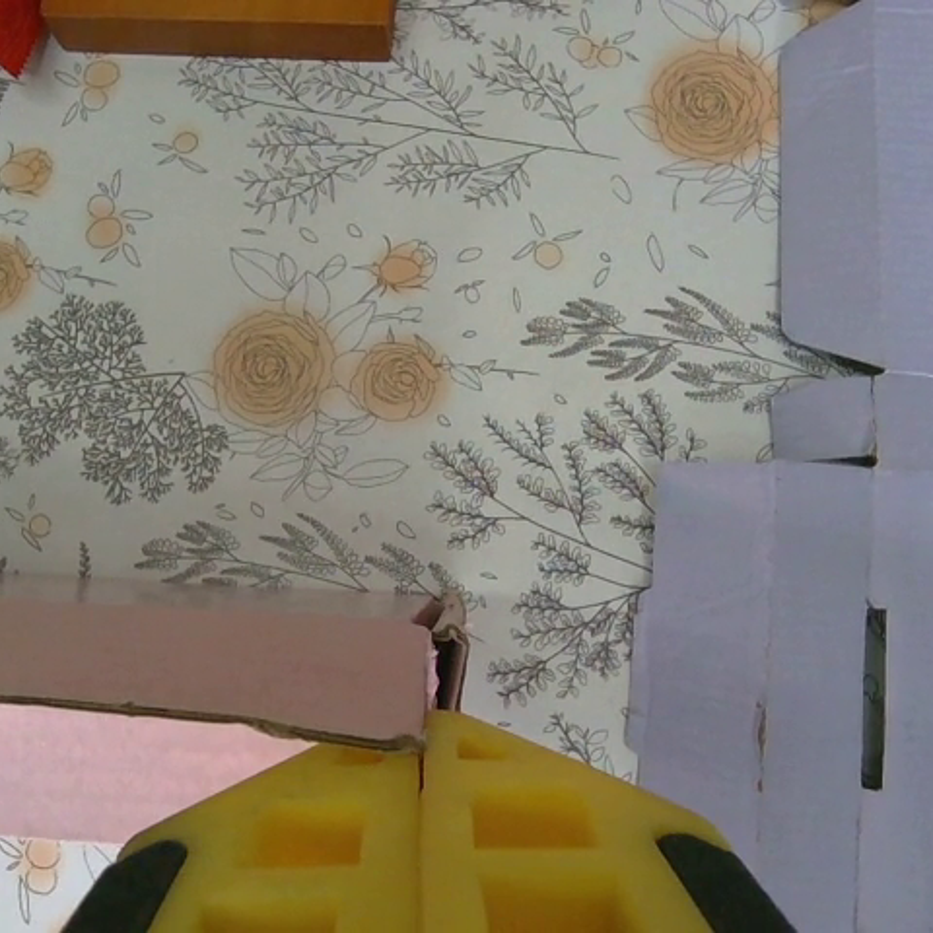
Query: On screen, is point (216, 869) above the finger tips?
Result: no
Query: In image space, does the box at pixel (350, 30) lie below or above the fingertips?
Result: above
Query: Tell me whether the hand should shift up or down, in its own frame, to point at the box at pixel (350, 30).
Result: up
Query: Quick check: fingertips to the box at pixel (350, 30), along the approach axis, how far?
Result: ~8.7 in
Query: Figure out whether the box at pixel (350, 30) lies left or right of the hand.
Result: left
